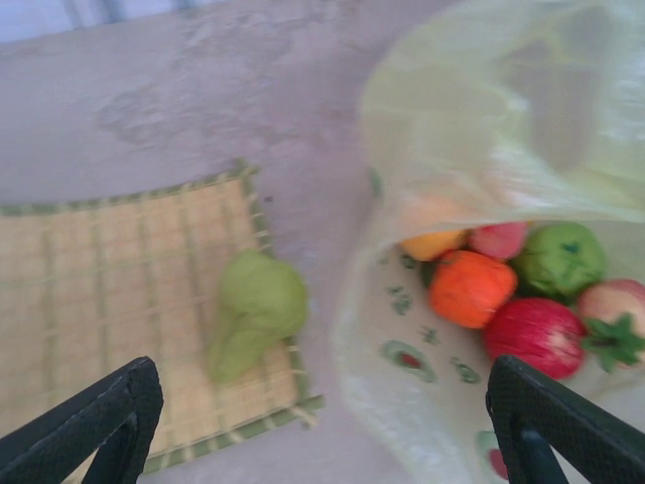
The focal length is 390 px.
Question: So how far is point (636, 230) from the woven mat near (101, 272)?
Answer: 50.8 centimetres

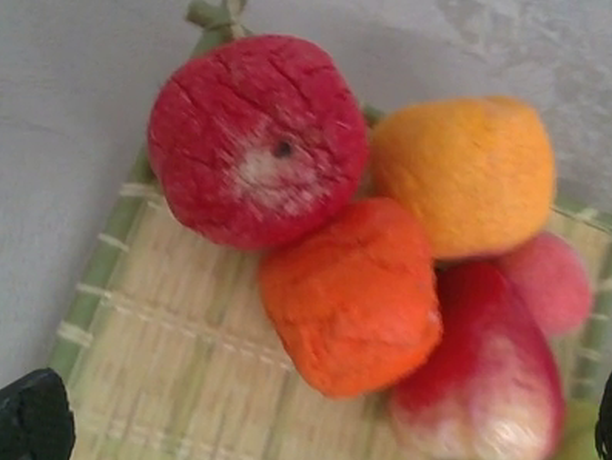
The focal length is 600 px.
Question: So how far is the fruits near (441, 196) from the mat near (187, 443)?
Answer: 11.5 centimetres

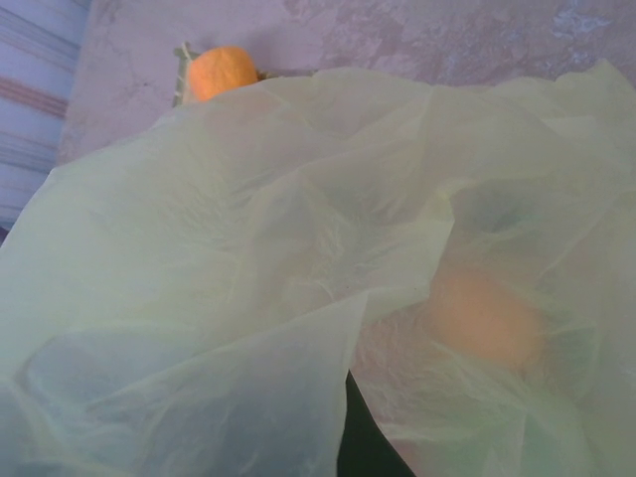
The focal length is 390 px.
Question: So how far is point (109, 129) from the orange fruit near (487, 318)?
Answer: 56.4 centimetres

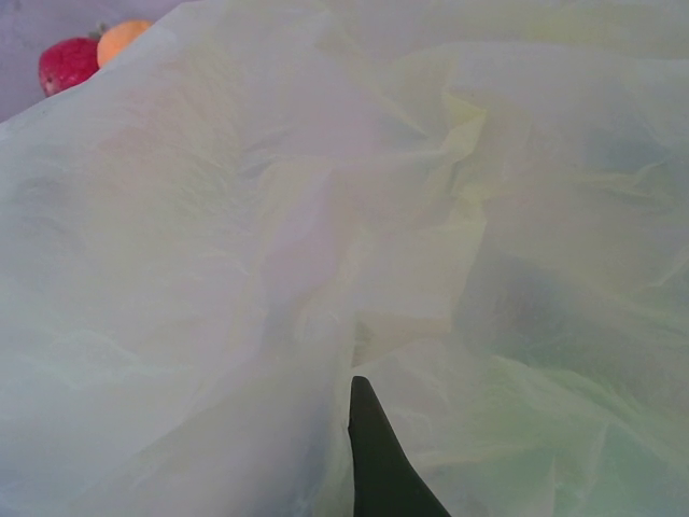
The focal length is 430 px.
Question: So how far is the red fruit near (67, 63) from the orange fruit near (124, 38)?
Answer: 7.6 centimetres

